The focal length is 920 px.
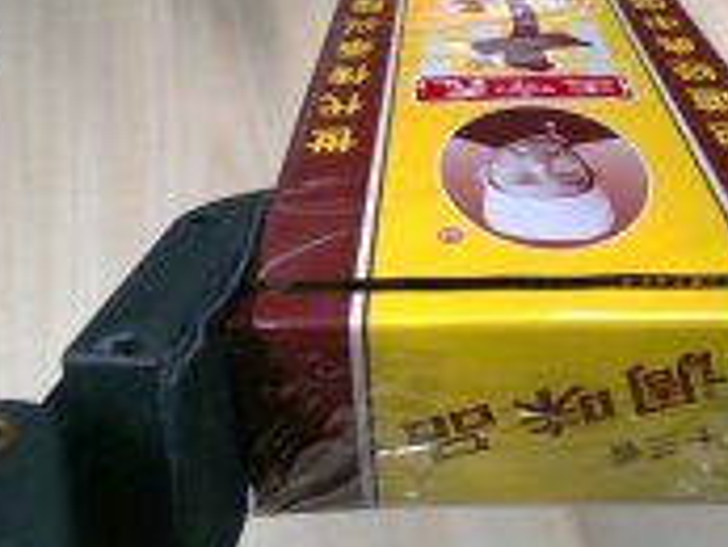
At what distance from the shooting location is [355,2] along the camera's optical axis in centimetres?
17.1

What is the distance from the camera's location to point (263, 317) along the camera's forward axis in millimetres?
79

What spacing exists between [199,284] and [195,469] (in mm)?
16

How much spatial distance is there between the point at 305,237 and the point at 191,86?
21.1cm

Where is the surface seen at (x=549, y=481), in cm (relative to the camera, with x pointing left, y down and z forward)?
(-1.7, 1.9, 8.4)

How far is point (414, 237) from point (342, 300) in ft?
0.04

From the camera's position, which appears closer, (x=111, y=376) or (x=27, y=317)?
(x=111, y=376)

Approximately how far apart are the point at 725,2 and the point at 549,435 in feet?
0.77

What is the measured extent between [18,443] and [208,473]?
1.5cm

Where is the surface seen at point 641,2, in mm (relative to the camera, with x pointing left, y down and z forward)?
(-52, -50, 162)

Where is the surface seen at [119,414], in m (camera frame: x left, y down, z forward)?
(0.018, 0.010, 0.071)

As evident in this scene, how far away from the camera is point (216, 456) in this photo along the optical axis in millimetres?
79

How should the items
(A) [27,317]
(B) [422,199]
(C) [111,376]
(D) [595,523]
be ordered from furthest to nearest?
(A) [27,317]
(D) [595,523]
(B) [422,199]
(C) [111,376]

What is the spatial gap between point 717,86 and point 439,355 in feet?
0.22

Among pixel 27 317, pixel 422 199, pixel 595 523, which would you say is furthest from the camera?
pixel 27 317

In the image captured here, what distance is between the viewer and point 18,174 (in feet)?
0.91

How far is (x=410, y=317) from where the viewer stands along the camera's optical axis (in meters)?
0.08

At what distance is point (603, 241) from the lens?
0.272 ft

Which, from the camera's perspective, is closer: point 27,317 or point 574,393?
point 574,393

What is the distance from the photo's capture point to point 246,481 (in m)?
0.09

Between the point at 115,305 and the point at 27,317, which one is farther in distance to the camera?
the point at 27,317

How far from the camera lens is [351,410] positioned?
0.08 m

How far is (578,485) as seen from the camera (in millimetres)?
84
